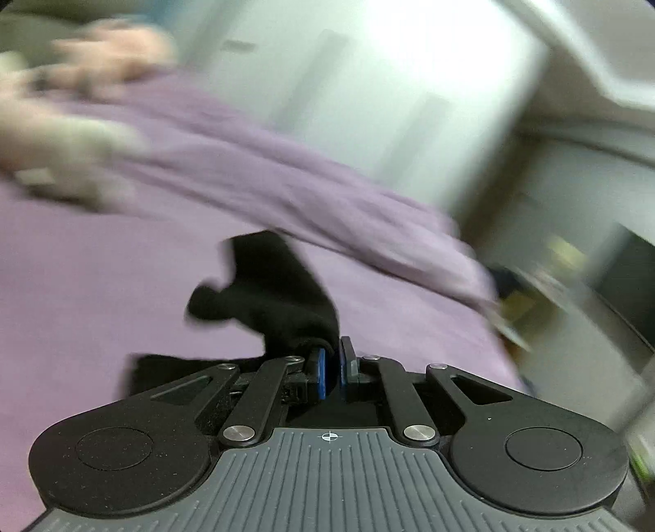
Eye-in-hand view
1. i need the depth for pixel <495, 105>
No need to be exact. Answer in a sentence.
Pixel <495, 105> sits about 6 feet away.
2. i need the depth for pixel <479, 183>
No need to be exact. Answer in a sentence.
Pixel <479, 183> sits about 11 feet away.
3. i need the depth for pixel <128, 82>
No need to be exact. Answer in a sentence.
Pixel <128, 82> sits about 2 feet away.
4. i need the depth for pixel <268, 88>
No need to be exact. Answer in a sentence.
Pixel <268, 88> sits about 6 feet away.
5. i need the depth for pixel <74, 182>
No need to be exact. Answer in a sentence.
Pixel <74, 182> sits about 1 foot away.
